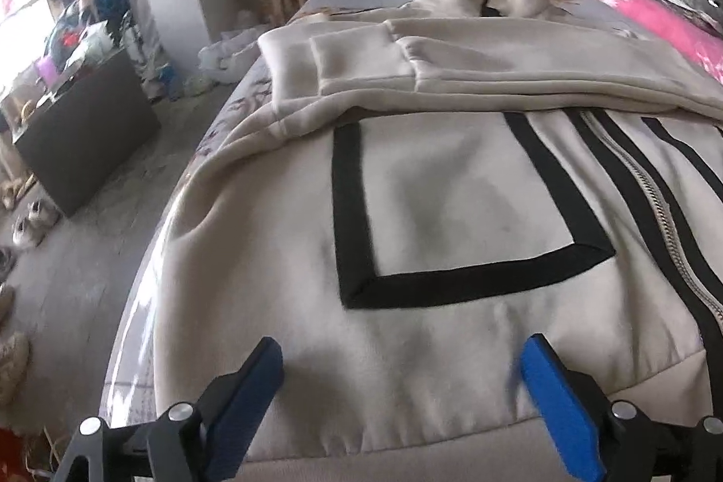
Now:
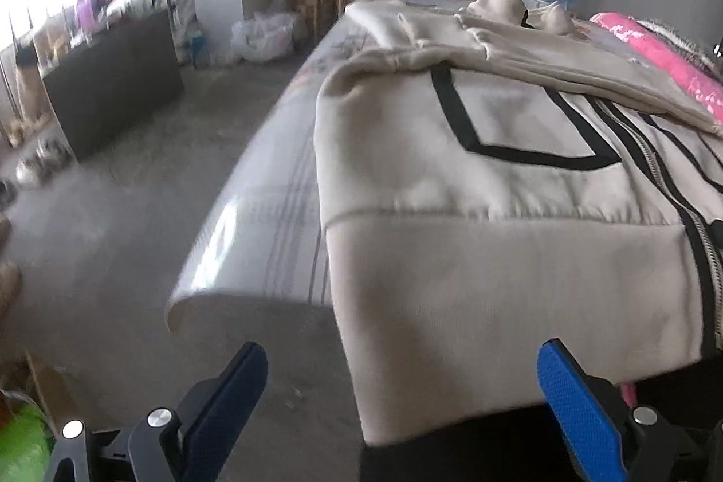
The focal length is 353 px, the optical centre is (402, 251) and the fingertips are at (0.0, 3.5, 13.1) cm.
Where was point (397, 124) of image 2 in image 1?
[266, 255]
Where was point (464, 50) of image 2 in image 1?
[382, 83]
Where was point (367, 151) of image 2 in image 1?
[210, 339]
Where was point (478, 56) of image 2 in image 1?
[401, 88]
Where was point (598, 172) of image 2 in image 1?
[573, 282]
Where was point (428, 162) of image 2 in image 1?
[293, 333]
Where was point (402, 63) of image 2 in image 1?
[290, 130]
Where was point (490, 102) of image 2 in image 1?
[406, 175]
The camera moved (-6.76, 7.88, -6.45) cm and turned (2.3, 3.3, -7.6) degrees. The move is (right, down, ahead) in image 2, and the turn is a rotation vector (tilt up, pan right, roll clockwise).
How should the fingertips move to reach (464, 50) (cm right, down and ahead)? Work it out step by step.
Same point in image 1: (382, 83)
Lens distortion: too large to triangulate
Depth by eye ~ 27.6 cm
Right of the camera ~ 5.6 cm
Down from the camera ~ -18.0 cm
Offset = (right, down, depth) - fingertips = (5.6, -18.0, 27.6) - (0.0, 3.5, 13.1) = (5.6, -21.5, 14.5) cm
Is that point where the fingertips would close? no
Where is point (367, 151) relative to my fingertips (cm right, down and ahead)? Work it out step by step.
Same point in image 1: (210, 339)
Lens distortion: too large to triangulate
Depth by eye ~ 17.7 cm
Right of the camera ~ -1.8 cm
Down from the camera ~ -5.2 cm
Offset = (right, down, depth) - fingertips = (-1.8, -5.2, 17.7) - (0.0, 3.5, 13.1) = (-1.8, -8.7, 4.6) cm
Is that point where the fingertips would close? no
